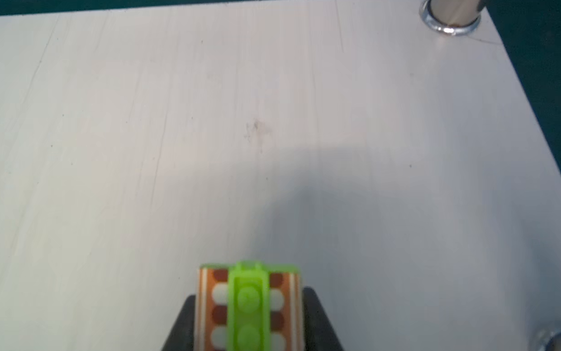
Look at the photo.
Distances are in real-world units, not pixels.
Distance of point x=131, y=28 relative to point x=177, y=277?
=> 14.5 cm
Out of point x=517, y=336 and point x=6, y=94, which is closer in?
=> point x=517, y=336
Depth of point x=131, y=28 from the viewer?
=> 17.5 cm
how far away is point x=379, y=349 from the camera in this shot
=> 12.3 cm
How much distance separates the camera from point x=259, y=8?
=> 18.1 cm
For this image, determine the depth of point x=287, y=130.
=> 15.2 cm
